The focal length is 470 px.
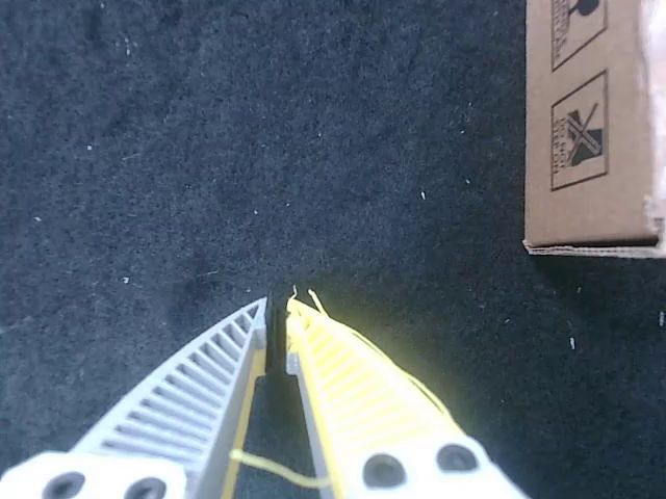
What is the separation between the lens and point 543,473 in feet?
0.50

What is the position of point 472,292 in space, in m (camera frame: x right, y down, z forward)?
(0.050, 0.016, 0.155)

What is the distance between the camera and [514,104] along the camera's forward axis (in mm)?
160

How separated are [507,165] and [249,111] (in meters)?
0.09

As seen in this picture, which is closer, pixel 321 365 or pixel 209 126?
pixel 321 365

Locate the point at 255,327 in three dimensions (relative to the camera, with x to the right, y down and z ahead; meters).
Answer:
(-0.017, 0.021, 0.120)

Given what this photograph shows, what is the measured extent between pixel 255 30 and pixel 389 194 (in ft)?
0.24

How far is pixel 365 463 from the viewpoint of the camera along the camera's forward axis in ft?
0.25

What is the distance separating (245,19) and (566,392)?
0.16m

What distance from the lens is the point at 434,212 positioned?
0.16 metres

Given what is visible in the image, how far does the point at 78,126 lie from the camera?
160mm

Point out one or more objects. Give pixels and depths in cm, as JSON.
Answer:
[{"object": "box wall", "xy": [583, 125], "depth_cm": 12.9}]

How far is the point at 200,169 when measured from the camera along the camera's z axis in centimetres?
15.9

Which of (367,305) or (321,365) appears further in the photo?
(367,305)

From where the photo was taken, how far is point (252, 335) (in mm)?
117

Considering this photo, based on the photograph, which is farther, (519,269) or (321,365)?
(519,269)

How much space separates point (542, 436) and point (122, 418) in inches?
5.05

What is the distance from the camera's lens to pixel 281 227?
0.16m
